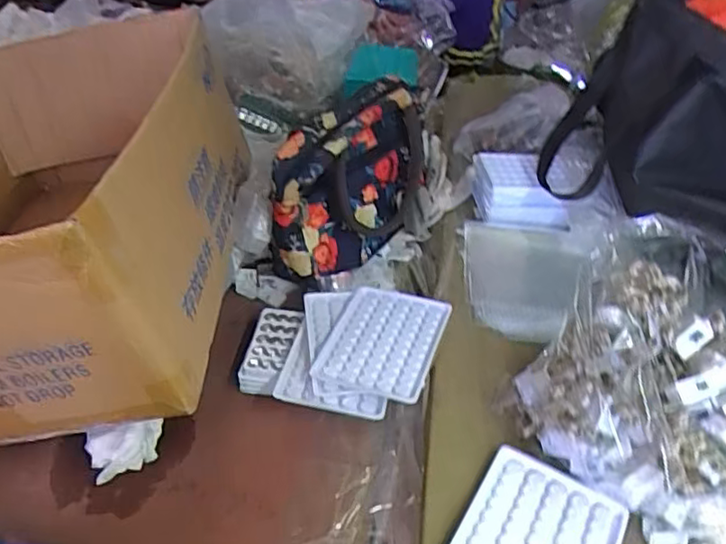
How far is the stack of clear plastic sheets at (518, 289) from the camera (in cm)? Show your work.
Opposite edges: (462, 254), (588, 254)
Physical size ≈ 12.6 cm
Size in pixels = 588 - 462 = 126 px
Focal length ≈ 630 px
Depth = focal length · physical size / size in pixels = 630 · 12.6 / 126 = 63.0 cm
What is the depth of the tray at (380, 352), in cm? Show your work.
Opposite edges: (396, 291), (358, 392)
Physical size ≈ 9.7 cm
Size in pixels = √((396 - 358)² + (392 - 291)²) = 108 px
Depth = focal length · physical size / size in pixels = 630 · 9.7 / 108 = 56.6 cm
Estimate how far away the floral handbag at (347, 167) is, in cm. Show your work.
Opposite edges: (360, 88), (359, 266)
Physical size ≈ 18.6 cm
Size in pixels = √((360 - 359)² + (266 - 88)²) = 178 px
Depth = focal length · physical size / size in pixels = 630 · 18.6 / 178 = 65.8 cm
